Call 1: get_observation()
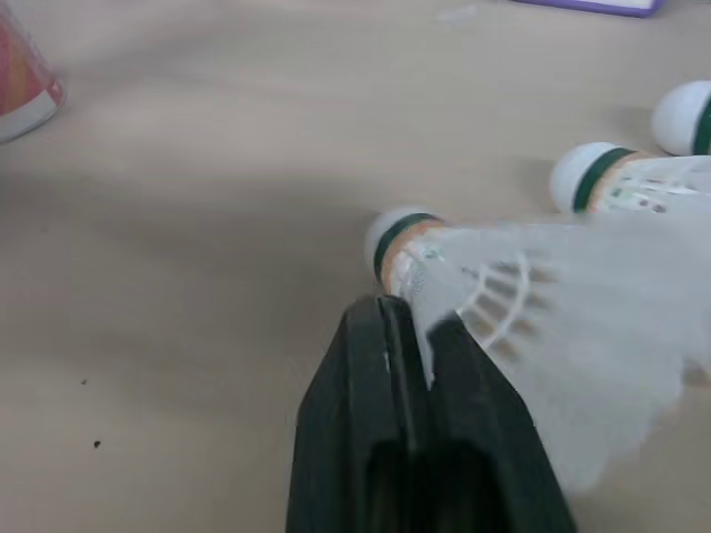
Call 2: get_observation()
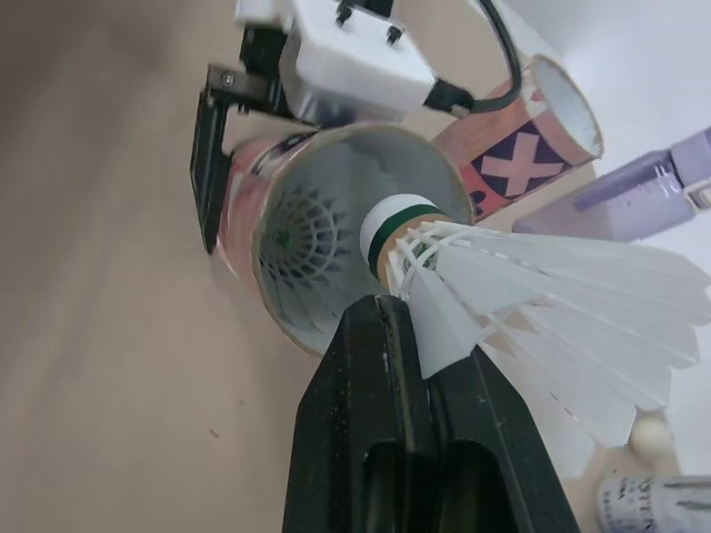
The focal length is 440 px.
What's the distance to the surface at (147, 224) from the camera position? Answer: 22.2 cm
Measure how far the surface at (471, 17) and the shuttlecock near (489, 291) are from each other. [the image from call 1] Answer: 20.6 cm
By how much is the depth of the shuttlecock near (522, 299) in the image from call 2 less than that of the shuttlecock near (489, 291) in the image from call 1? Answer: 5.8 cm
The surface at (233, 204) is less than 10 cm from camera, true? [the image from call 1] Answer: no
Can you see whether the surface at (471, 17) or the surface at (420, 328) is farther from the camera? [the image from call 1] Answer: the surface at (471, 17)
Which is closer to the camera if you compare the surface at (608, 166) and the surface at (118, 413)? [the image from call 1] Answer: the surface at (118, 413)
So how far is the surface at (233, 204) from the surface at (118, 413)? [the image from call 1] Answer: 8.3 cm
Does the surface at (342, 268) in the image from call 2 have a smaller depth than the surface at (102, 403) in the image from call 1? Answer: no
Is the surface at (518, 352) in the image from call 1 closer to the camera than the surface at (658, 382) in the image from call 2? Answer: no
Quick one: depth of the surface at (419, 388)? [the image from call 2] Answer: 6.4 cm
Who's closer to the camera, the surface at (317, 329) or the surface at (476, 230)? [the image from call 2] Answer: the surface at (476, 230)
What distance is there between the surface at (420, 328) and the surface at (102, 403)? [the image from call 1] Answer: 9.4 cm
